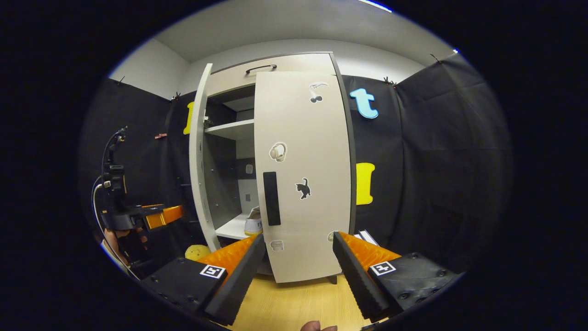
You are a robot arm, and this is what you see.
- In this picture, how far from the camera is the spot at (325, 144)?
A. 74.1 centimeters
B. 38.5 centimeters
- B
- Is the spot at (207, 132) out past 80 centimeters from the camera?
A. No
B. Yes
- A
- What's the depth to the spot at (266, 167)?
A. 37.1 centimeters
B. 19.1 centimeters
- A
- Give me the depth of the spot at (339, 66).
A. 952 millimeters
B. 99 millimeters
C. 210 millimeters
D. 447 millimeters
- A
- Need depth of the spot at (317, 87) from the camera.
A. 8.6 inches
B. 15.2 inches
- B
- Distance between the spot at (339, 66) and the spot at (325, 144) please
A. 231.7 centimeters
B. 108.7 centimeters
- B
